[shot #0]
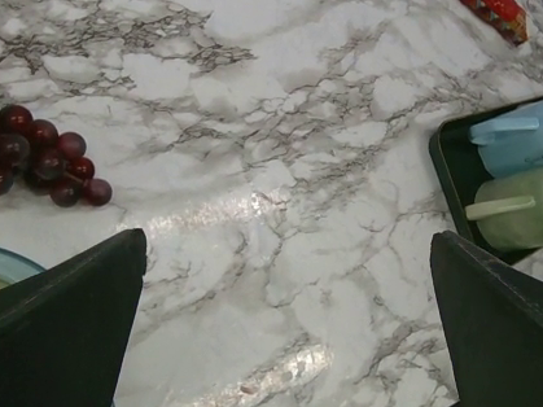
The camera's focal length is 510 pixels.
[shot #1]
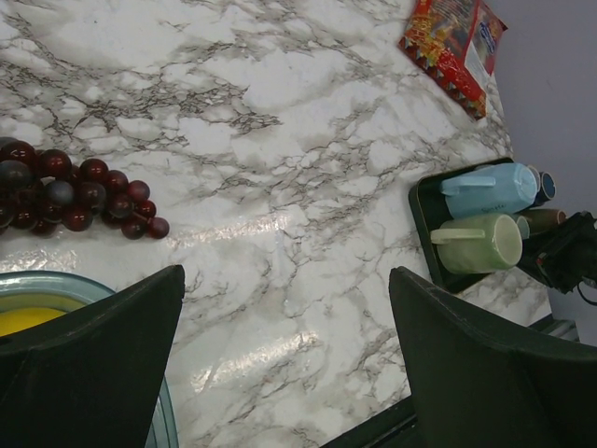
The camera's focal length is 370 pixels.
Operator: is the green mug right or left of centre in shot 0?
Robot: right
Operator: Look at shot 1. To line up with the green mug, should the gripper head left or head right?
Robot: right
